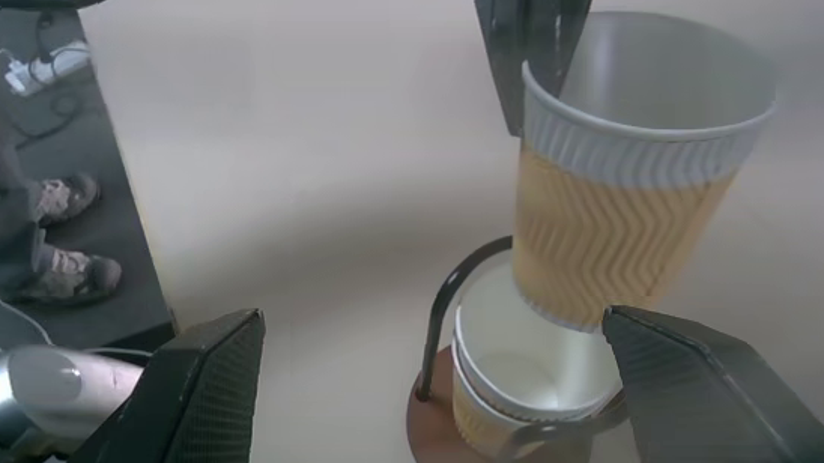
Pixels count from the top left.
width of the cup at column 632, row 158: 2.5 in
the cup at column 632, row 158 overall length: 4.0 in
depth reading for the cup at column 632, row 158: 6.0 in
